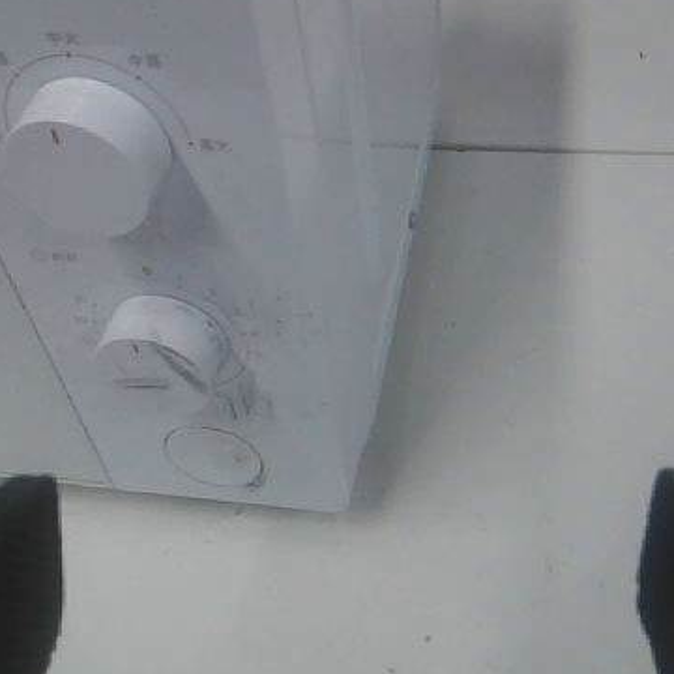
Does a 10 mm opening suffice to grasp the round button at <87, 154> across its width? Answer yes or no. No.
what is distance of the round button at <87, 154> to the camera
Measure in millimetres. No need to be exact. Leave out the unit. 218
